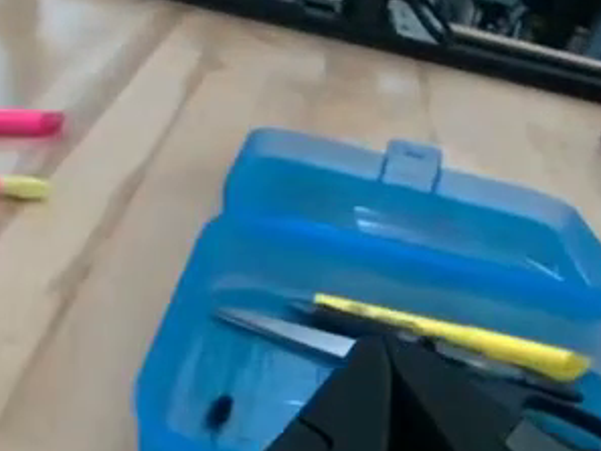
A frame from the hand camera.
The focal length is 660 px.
Estimate, in the real 3D scene, the distance from point (486, 126) to point (555, 280). (Unit: centimetres) A rough figure will do. Say it as you would aloud.
twenty-six centimetres
Estimate, in the real 3D scene, the distance from point (383, 223) to point (288, 67). (Unit: centimetres) A rough figure will do. Say it as you would aloud.
twenty-three centimetres
Estimate, in the real 3D scene, the distance from point (108, 298) to point (288, 342). (Unit: centimetres) A rough figure will do. Say it as you would aloud.
eight centimetres
What's the camera depth reading for point (288, 67) in centimetres? A rough figure will do. Say it as you would aloud.
fifty-seven centimetres
is the camera less than 29 centimetres away from point (589, 71)
no
What's the z-distance of point (108, 298) from the camera in centimetres? A rough figure will do. Say it as you would aloud.
twenty-nine centimetres
